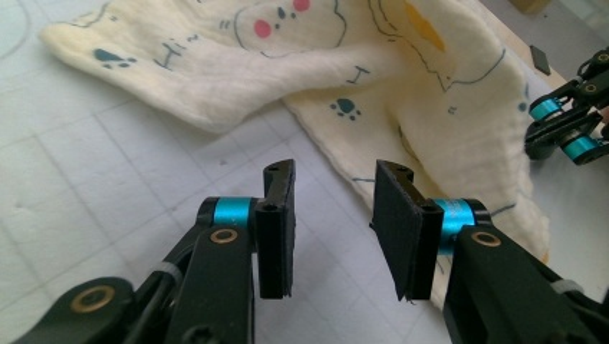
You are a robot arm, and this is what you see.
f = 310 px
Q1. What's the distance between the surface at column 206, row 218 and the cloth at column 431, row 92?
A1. about 13.4 centimeters

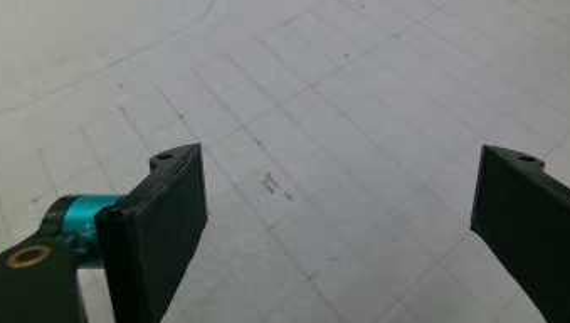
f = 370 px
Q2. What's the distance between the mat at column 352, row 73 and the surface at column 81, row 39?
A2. about 15.3 centimeters

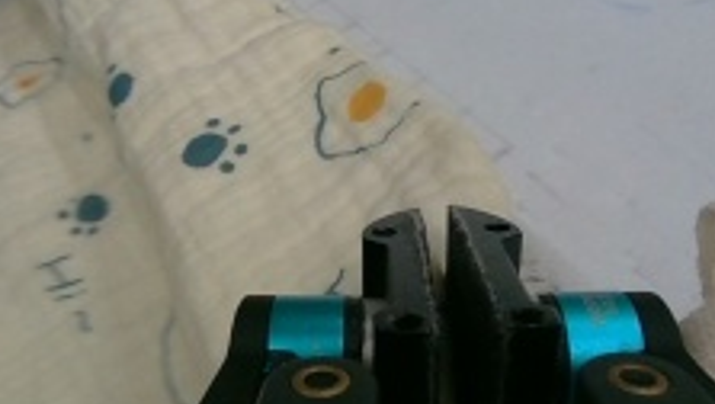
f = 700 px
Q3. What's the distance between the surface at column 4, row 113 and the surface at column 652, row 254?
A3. about 22.5 centimeters

